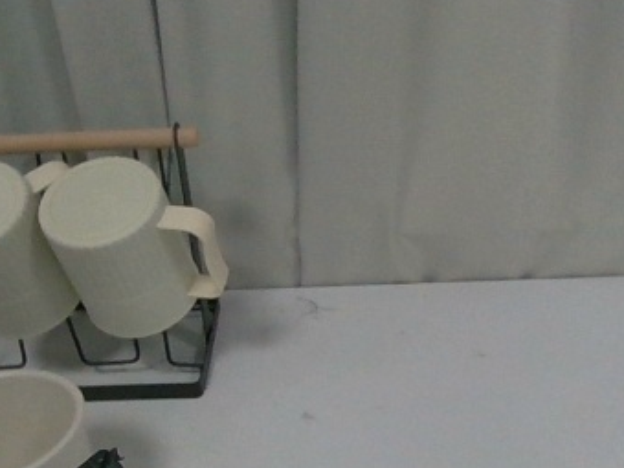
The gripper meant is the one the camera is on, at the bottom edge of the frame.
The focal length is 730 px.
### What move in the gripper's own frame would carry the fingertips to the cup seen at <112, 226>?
0.135 metres left, 0.110 metres down and 0.307 metres forward

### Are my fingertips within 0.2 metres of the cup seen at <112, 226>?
no

